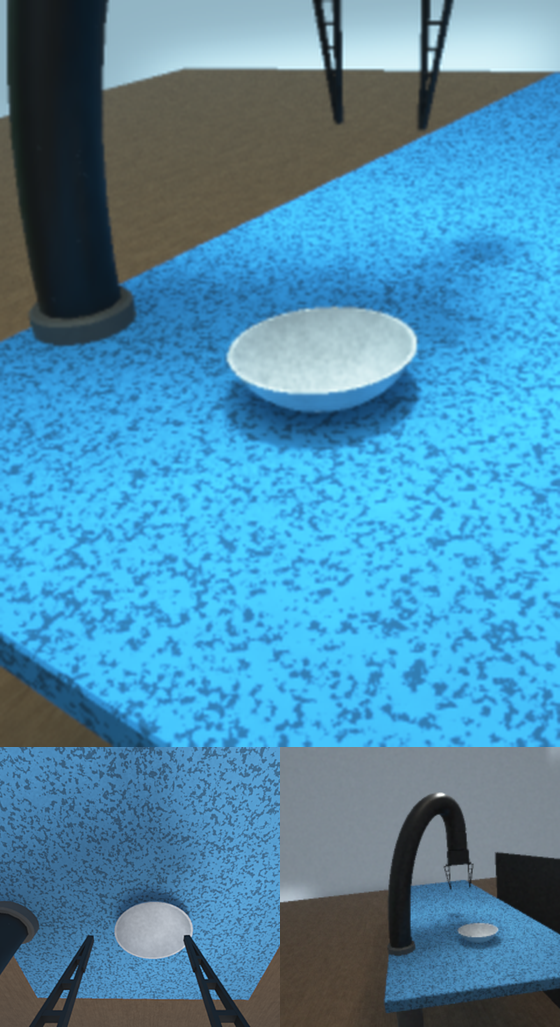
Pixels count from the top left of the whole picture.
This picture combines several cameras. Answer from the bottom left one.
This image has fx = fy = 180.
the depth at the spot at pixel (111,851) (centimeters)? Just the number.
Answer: 25.8
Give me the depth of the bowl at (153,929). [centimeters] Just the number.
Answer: 33.3
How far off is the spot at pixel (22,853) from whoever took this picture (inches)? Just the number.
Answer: 10.3
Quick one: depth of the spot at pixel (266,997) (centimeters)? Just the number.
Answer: 155.8
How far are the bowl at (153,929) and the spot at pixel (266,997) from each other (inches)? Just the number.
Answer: 72.4
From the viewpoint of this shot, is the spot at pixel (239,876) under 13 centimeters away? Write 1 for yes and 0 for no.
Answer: 0
